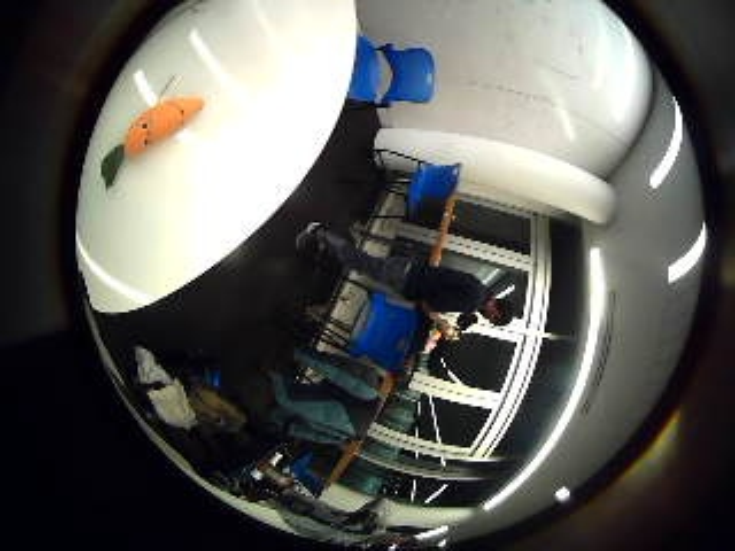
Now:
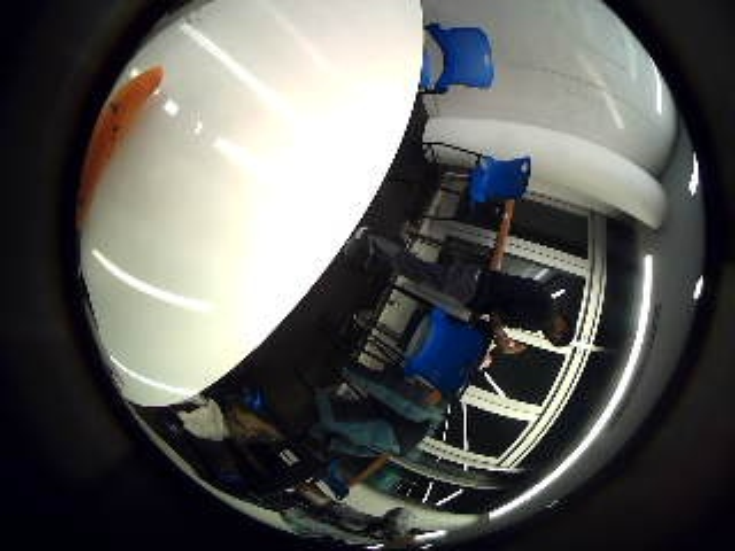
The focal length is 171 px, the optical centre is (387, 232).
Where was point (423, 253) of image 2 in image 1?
[374, 251]
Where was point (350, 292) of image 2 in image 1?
[302, 286]
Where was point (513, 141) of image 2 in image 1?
[456, 150]
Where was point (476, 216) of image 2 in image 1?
[419, 216]
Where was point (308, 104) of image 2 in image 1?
[263, 130]
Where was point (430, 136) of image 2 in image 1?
[379, 144]
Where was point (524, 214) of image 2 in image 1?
[469, 216]
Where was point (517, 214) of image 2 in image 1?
[462, 216]
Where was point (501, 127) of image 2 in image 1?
[443, 137]
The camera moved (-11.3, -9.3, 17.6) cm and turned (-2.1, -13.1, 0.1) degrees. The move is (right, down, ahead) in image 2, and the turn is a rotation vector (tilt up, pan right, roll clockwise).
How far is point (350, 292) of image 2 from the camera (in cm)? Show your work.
In image 1: (302, 286)
Lens distortion: too large to triangulate
Estimated depth ≈ 150.4 cm
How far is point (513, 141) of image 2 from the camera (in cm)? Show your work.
In image 1: (456, 150)
Lens distortion: too large to triangulate
Estimated depth ≈ 115.5 cm
